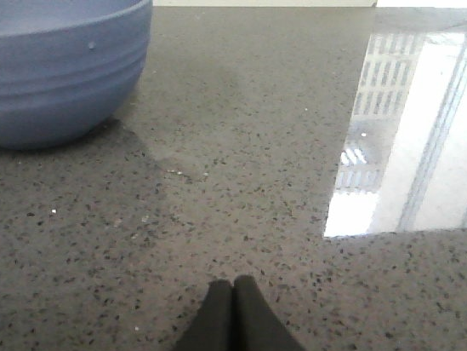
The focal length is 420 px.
To point the jaws dead-on at the periwinkle ribbed bowl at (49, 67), how much should they move horizontally and vertically in the end effector's frame in mm?
Answer:
left by 76, up by 59
What is the depth gap between the gripper fingertips and the periwinkle ribbed bowl, along the approach direction only in mm?
Answer:
84
